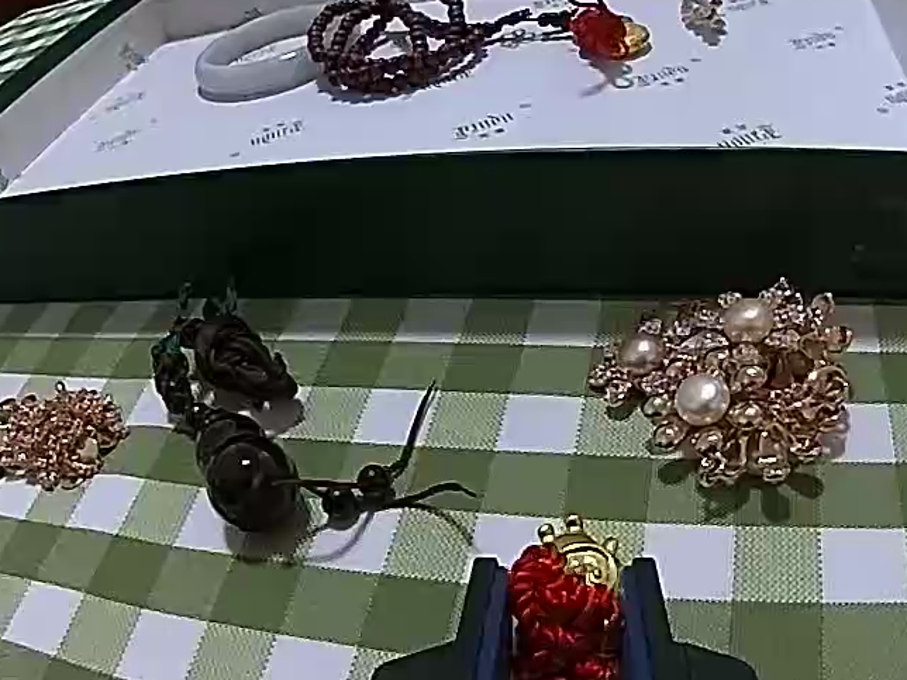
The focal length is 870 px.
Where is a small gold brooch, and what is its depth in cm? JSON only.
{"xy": [30, 439], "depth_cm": 17.0}
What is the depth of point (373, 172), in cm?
17.1
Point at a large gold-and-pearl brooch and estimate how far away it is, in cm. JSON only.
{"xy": [734, 373], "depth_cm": 15.0}
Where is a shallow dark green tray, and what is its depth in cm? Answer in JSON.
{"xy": [452, 233], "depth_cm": 18.0}
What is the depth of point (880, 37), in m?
0.273
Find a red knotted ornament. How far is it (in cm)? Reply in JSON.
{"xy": [565, 627], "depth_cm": 11.8}
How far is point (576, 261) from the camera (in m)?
0.181
